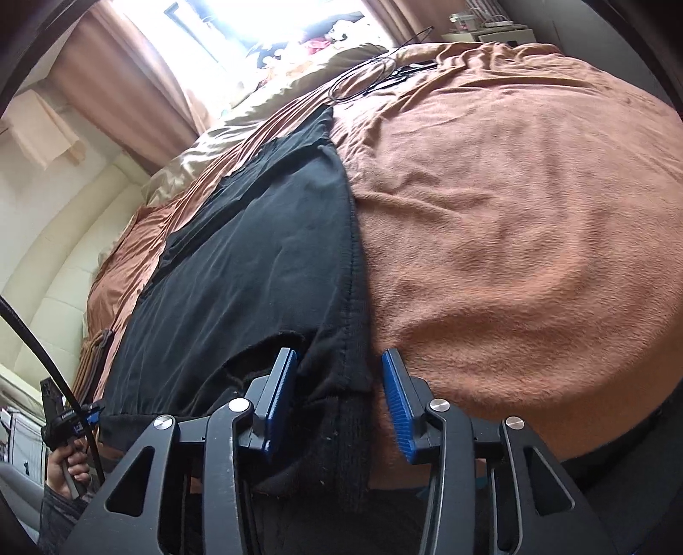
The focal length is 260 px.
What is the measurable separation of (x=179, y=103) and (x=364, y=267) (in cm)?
171.9

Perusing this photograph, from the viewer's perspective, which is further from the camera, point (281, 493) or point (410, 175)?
point (410, 175)

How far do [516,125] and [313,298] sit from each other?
0.774 ft

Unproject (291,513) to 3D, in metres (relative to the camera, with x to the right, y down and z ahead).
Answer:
(-0.021, 0.102, 0.090)

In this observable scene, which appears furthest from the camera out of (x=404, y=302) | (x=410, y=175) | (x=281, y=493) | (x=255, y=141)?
(x=255, y=141)

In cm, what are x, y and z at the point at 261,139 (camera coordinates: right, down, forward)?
(-21.3, -42.0, 65.7)

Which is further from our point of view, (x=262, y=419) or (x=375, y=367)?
(x=375, y=367)

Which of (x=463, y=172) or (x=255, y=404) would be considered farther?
(x=463, y=172)

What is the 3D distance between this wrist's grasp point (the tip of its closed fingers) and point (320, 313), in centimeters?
2.8

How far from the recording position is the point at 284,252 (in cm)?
19.7

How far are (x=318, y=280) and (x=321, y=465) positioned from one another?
100 mm

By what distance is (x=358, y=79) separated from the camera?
534 millimetres

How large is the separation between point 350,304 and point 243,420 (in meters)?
0.080

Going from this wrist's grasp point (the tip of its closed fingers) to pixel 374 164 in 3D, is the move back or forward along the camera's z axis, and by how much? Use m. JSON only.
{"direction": "forward", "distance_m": 0.100}

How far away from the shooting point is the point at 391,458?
0.093 meters

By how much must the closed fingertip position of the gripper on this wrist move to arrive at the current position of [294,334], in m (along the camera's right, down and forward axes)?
(-0.024, -0.012, 0.010)

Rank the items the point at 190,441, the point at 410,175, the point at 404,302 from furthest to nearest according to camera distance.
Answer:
1. the point at 410,175
2. the point at 404,302
3. the point at 190,441

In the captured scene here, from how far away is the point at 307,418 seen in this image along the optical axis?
109 millimetres

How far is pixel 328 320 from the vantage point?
13.3 centimetres

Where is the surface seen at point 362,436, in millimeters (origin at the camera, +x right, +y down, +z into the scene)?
(10, 60, 98)

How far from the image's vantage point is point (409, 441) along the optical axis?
0.223ft

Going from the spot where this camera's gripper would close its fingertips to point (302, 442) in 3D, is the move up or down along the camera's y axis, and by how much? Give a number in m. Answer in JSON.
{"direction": "down", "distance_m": 0.030}

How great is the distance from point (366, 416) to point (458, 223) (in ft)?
0.391

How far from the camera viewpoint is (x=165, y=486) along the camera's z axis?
0.043 meters

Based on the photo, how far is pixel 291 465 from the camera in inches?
3.82

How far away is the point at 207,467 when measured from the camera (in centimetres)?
5.0

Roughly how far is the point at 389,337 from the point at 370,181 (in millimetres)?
141
